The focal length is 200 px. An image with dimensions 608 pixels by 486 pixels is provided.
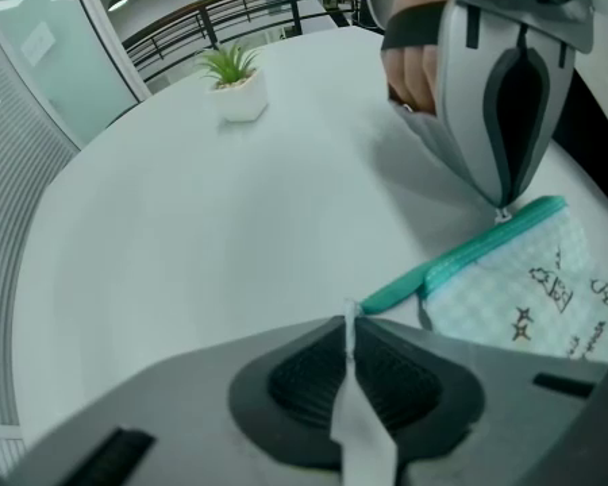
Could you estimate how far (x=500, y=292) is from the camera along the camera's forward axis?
0.07 meters

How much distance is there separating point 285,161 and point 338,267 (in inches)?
4.05

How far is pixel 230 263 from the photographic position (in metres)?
0.14

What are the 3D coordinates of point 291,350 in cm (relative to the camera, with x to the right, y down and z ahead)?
(-0.6, 4.0, 7.3)

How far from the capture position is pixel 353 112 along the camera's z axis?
177 mm

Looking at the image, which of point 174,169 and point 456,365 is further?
point 174,169

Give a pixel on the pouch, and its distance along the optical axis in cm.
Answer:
(530, 277), 6.3 cm

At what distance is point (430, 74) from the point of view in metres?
0.06

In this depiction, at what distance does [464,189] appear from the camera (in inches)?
4.57

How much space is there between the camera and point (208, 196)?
172 millimetres

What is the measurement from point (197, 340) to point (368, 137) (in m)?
0.20

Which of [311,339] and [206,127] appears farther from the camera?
[206,127]

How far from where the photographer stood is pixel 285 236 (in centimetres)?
13.7

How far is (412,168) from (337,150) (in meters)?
0.07

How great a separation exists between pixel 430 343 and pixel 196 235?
165 mm

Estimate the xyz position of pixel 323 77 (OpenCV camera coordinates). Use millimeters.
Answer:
(16, -222, 223)

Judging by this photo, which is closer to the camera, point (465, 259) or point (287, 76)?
point (465, 259)

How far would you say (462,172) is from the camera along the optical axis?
79mm
